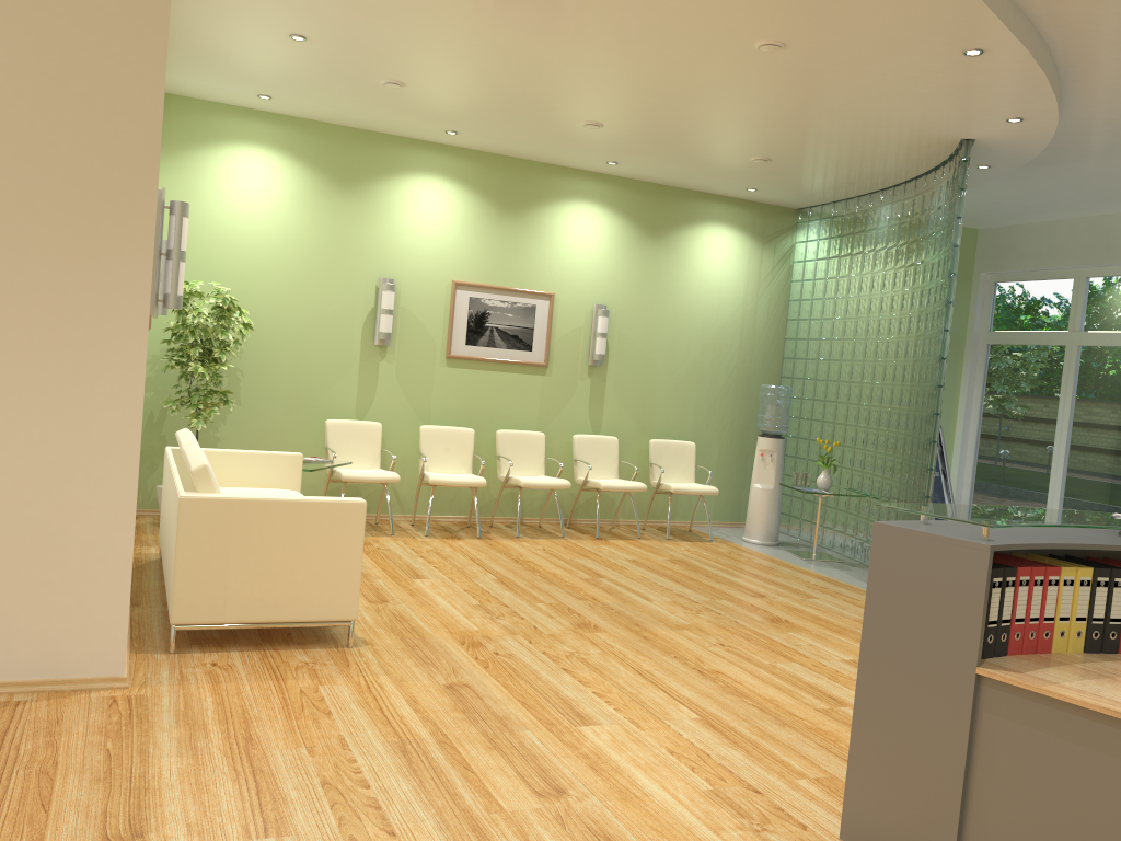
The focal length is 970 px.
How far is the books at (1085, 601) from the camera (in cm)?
328.0
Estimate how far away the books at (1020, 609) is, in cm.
319.3
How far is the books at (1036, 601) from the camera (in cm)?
322.3
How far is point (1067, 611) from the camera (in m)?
3.23
